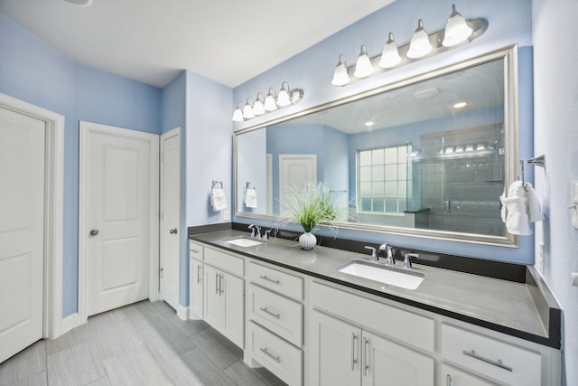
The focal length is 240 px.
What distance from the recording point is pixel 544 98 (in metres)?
0.96

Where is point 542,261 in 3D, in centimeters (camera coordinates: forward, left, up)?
(100, -105, -28)

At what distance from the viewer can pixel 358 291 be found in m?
1.16

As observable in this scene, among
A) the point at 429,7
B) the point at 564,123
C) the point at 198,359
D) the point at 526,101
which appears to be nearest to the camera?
the point at 564,123

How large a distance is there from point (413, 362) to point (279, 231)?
1.49 metres

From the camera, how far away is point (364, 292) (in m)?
1.13

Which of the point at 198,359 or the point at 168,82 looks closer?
the point at 198,359

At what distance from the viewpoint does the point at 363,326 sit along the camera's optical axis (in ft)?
3.74

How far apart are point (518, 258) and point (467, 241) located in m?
0.21

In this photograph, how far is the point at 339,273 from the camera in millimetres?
1310

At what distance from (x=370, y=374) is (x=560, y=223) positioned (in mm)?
954

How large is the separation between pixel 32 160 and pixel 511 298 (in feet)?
10.8

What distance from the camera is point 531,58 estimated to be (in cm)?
114

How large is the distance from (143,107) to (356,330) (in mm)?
3093

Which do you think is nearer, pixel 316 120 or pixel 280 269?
pixel 280 269

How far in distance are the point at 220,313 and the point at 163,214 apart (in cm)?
146

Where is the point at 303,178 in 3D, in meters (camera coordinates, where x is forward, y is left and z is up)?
(2.15, -0.13, 0.13)

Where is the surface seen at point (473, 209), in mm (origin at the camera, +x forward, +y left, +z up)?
(1297, -992, -87)

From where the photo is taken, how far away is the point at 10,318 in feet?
6.15

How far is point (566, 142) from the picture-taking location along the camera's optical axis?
724 mm

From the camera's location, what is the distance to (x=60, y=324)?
2.17 metres

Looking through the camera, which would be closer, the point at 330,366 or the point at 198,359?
the point at 330,366

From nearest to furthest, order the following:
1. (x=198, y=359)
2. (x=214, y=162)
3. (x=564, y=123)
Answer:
1. (x=564, y=123)
2. (x=198, y=359)
3. (x=214, y=162)
